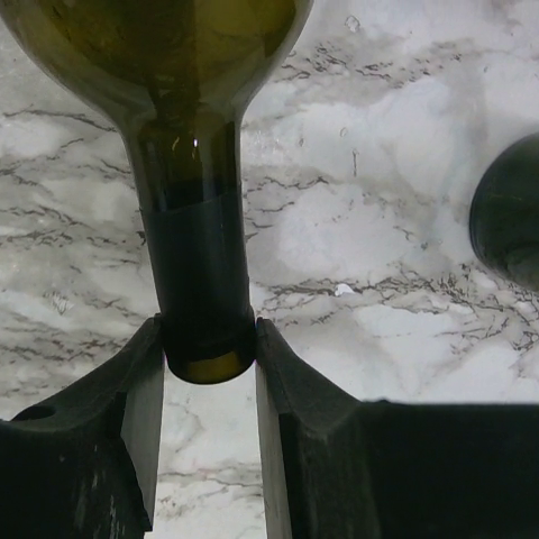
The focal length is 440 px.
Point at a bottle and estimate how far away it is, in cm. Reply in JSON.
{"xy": [529, 207], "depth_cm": 17.7}
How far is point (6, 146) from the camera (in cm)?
15.2
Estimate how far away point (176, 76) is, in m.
0.092
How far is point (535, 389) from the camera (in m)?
0.260
